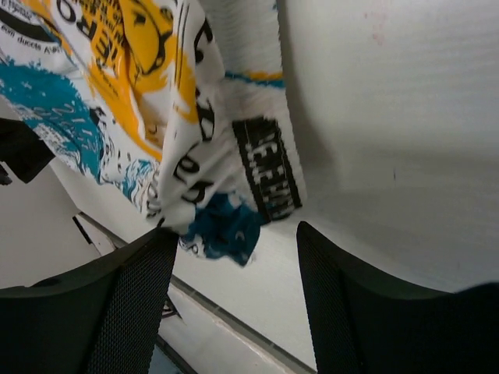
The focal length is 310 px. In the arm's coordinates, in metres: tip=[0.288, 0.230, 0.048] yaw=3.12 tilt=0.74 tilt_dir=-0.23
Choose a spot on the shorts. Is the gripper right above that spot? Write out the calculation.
Shorts: pixel (210, 180)
Going straight down, the gripper lands at: (236, 225)
Offset right in the image ≈ -0.005 m
Offset up in the image ≈ 0.033 m
Image right, in the arm's axes = (cos(yaw), sin(yaw)) = (cos(3.12), sin(3.12)) = (-1.000, 0.022)
Image up, in the arm's axes = (-sin(yaw), cos(yaw)) = (-0.022, -1.000)
Move = offset right × image right + offset up × image up = -0.005 × (-1.000, 0.022) + 0.033 × (-0.022, -1.000) = (0.004, -0.033) m
Goal = tip + move = (0.288, 0.230) + (0.004, -0.033) = (0.292, 0.197) m
Length of the move = √(0.004² + (-0.033)²) = 0.033 m
Lined up (within 0.02 m)? 0.033 ≥ 0.02, so no
